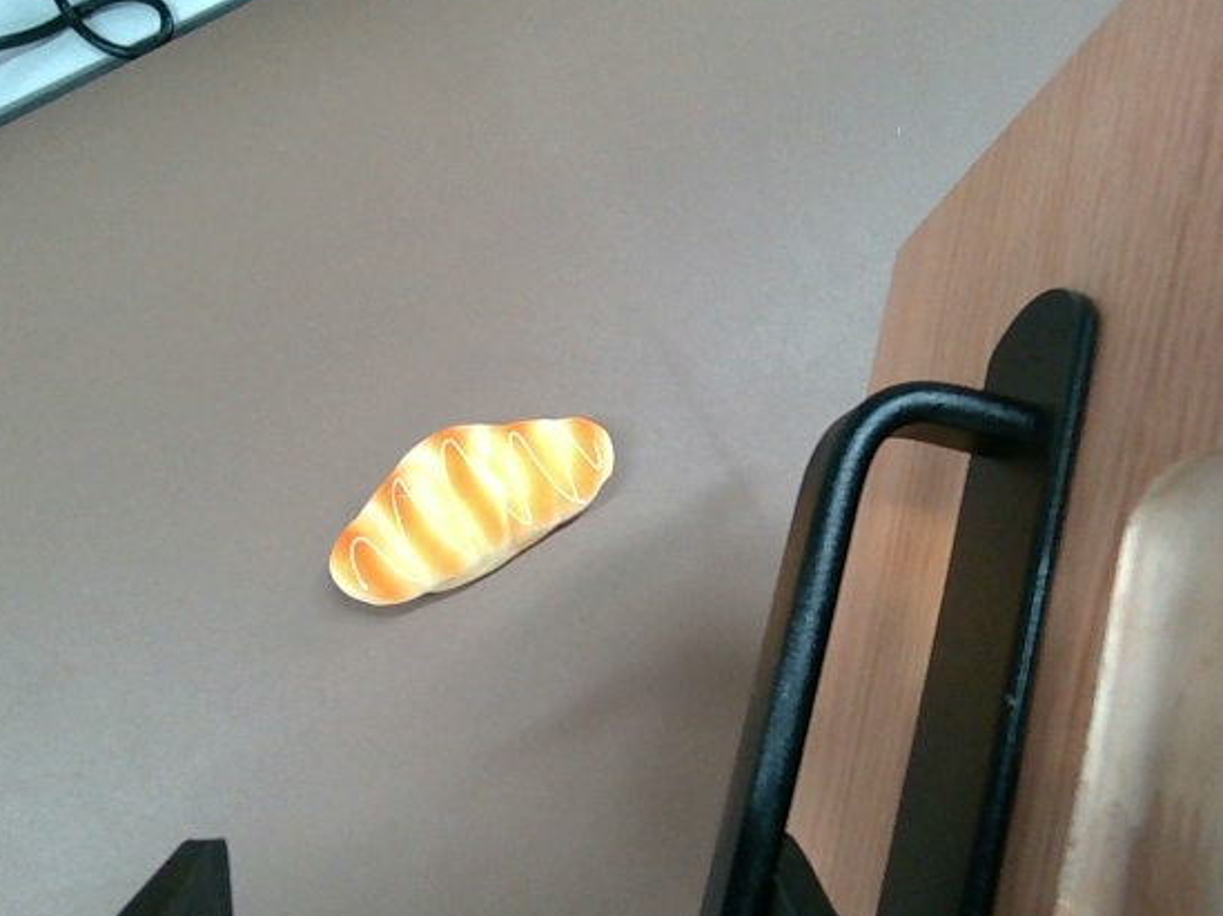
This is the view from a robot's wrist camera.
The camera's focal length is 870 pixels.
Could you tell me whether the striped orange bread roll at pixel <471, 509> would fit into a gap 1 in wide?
no

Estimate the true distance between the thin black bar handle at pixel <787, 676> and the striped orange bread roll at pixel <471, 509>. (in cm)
24.6 cm

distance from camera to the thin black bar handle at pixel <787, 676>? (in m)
0.133 m

